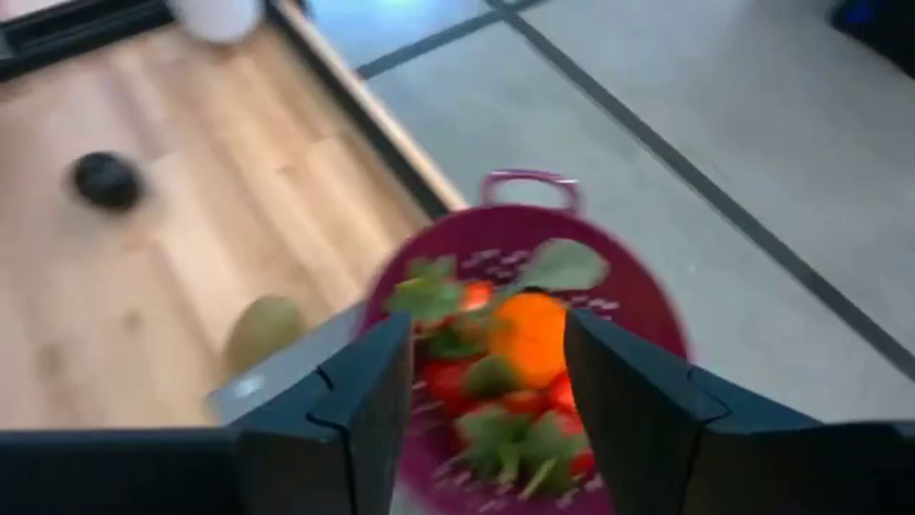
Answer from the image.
[request] Along the gripper's forward direction, how far do the fingertips have left to the orange berry?
[reply] 3.5 in
[request] what depth is the purple bowl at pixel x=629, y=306 at
[reply] 9.3 in
[request] In the left-right direction, how far is the purple bowl from the fingers?
[reply] 3.1 in right
[request] Relative to the hand, does the orange berry fall on the left or right?
[reply] right
